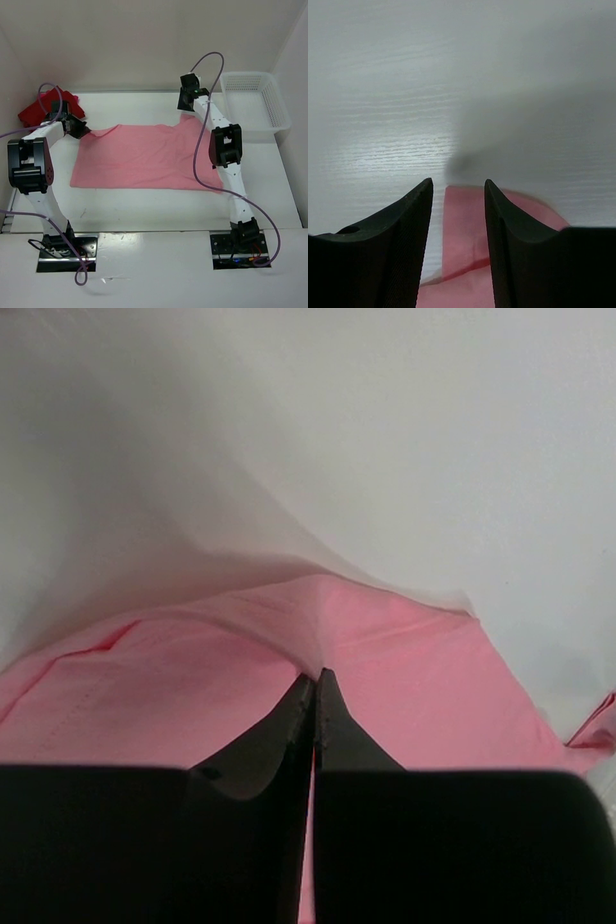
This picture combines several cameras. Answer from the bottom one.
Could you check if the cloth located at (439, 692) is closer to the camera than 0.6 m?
yes
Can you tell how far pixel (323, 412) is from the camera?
approx. 0.171 m
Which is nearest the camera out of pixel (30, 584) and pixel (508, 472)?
pixel (30, 584)
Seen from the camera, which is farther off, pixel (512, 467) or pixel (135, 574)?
pixel (512, 467)
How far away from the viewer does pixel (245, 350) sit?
approx. 0.148 m
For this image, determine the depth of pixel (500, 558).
approx. 0.266 m
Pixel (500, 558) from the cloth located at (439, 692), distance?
approx. 0.083 m
